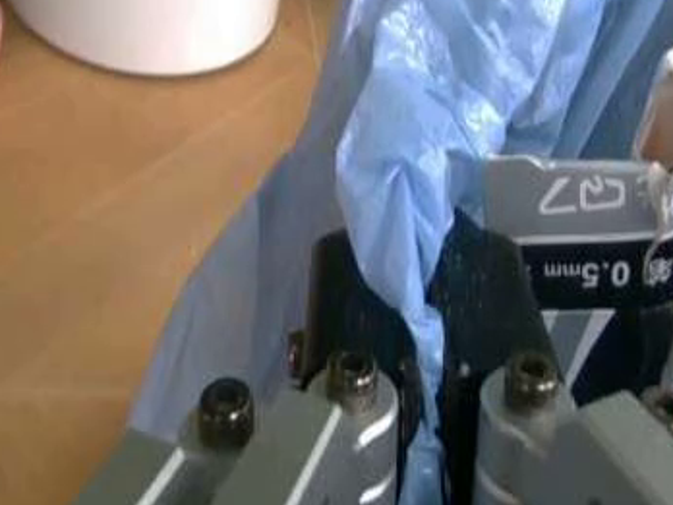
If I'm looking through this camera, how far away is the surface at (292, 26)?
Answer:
32.6 inches
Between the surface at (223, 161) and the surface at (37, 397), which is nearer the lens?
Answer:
the surface at (37, 397)
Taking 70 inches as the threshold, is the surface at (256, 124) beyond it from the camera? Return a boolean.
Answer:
false
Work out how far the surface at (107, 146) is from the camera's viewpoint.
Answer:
24.3 inches
